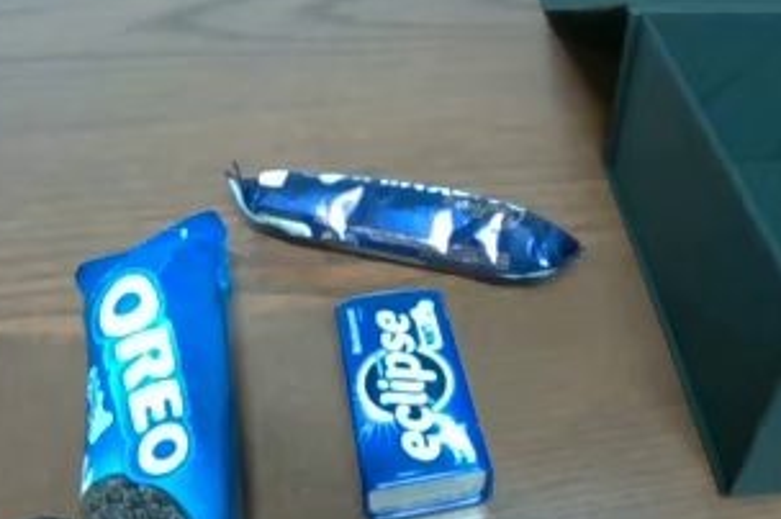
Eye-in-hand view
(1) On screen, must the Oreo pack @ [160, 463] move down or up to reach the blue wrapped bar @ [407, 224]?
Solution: up
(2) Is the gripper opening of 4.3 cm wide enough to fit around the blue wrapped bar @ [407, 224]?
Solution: Yes.
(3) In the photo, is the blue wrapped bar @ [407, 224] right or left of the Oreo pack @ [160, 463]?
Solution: right
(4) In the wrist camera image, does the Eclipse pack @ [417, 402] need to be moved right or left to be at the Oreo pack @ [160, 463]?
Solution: left
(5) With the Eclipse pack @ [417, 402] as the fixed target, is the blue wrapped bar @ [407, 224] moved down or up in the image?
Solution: down
